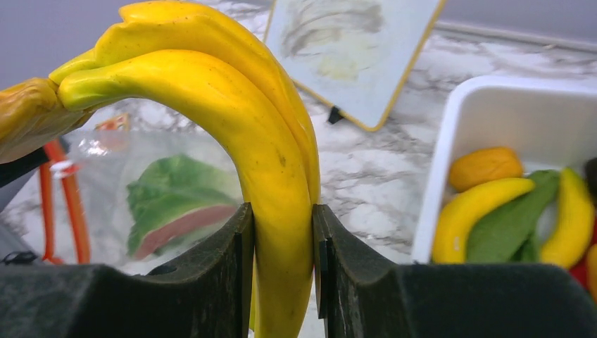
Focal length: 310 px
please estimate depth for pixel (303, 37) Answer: 0.526 metres
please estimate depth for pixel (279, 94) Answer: 0.121 metres
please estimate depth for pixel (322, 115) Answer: 0.542 metres
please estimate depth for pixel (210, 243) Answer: 0.093 metres
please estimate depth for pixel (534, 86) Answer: 0.309 metres
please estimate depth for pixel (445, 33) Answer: 0.548 metres
